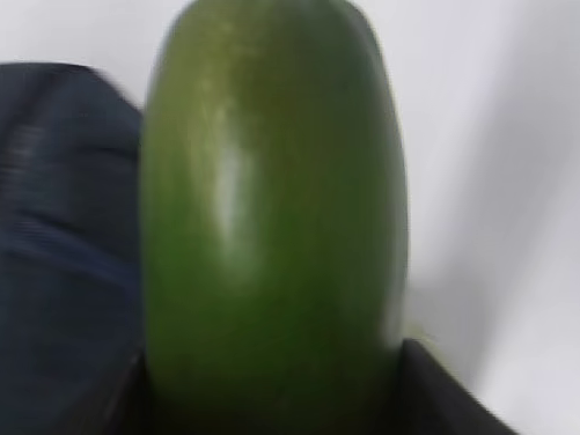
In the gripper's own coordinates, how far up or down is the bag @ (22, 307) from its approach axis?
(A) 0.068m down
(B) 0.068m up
(A) 0.068m down

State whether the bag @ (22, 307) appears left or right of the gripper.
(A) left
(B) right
(A) left

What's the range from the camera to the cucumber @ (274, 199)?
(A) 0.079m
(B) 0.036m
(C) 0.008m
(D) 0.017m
(A) 0.079m

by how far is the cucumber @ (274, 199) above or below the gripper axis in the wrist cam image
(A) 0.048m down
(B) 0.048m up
(B) 0.048m up

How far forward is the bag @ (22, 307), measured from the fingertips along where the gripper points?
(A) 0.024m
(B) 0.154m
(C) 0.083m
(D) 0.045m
(B) 0.154m

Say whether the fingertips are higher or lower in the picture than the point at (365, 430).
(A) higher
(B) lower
(A) higher

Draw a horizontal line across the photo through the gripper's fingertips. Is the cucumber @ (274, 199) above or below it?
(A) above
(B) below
(A) above

